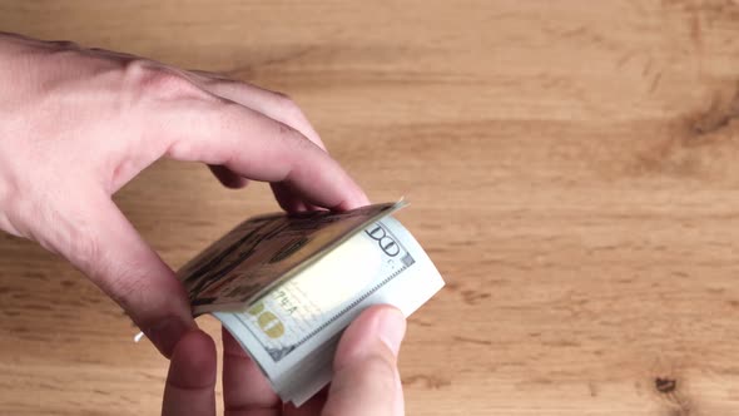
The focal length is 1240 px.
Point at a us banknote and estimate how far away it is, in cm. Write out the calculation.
Position in the image: (306, 287)
Edges: (196, 312), (423, 252)
Span in the image = √((423 - 196)² + (312 - 252)²) = 235 px
Physical span ≈ 7.6 cm
Distance from the camera = focal length · physical span / span in the image = 1240 · 7.6 / 235 = 40.1 cm
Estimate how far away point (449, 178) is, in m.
0.502
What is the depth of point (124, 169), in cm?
40.4
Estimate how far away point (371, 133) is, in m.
0.512
